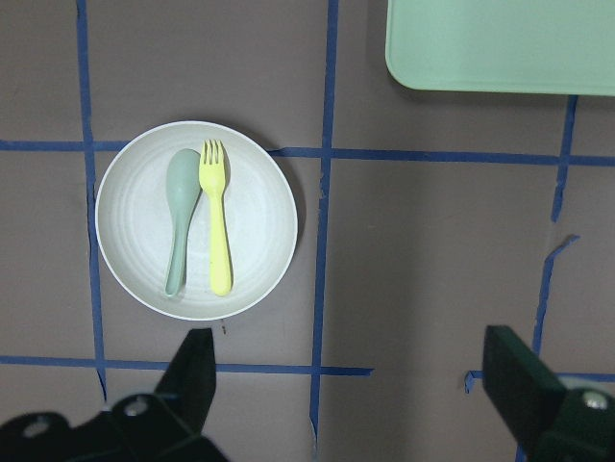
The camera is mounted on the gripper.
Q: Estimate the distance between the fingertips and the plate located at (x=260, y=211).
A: Approximately 12.5 in.
